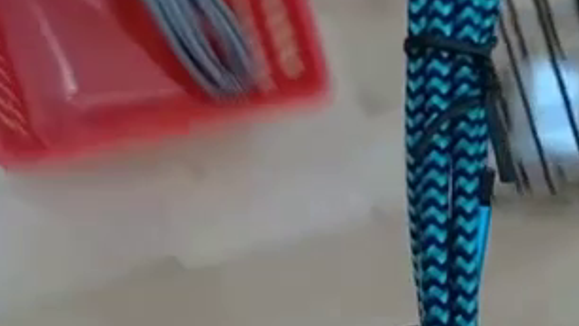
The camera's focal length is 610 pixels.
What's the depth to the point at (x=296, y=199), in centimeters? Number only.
27.9
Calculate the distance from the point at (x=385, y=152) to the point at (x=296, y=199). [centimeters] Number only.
5.2
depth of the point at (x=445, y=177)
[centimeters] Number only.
7.1
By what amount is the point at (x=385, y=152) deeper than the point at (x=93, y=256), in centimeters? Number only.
4.7
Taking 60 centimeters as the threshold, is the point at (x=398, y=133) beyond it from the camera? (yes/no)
No.
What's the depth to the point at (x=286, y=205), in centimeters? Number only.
27.8
